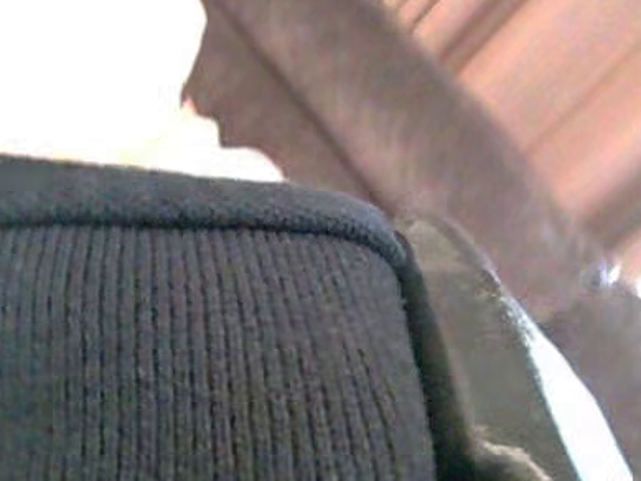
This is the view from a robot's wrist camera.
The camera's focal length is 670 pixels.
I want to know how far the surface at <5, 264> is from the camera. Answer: 0.060 m
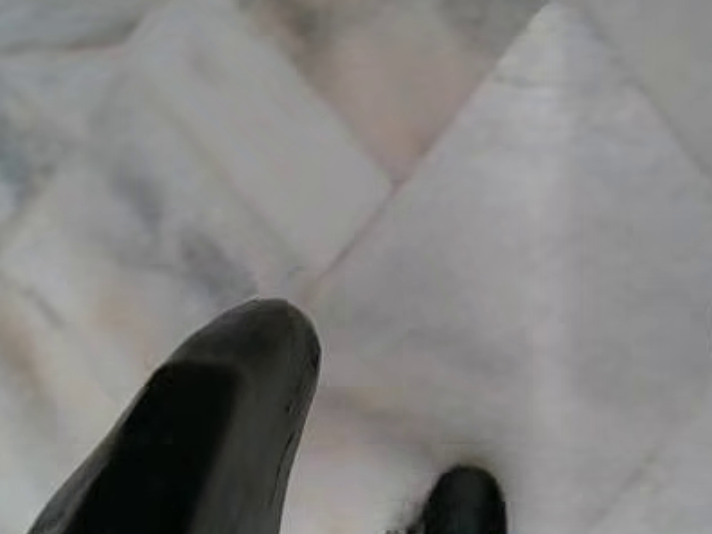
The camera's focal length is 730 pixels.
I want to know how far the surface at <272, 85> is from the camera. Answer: 0.704 m
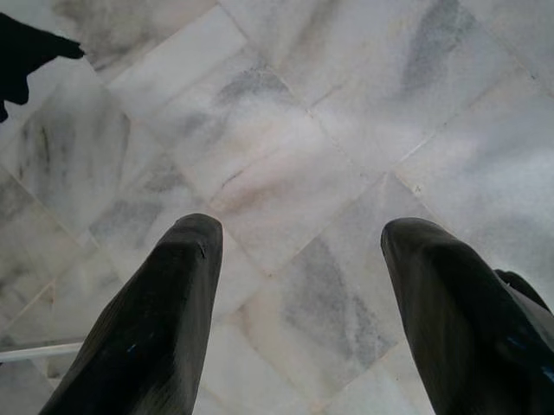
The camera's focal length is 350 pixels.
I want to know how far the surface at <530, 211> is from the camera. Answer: 0.600 m
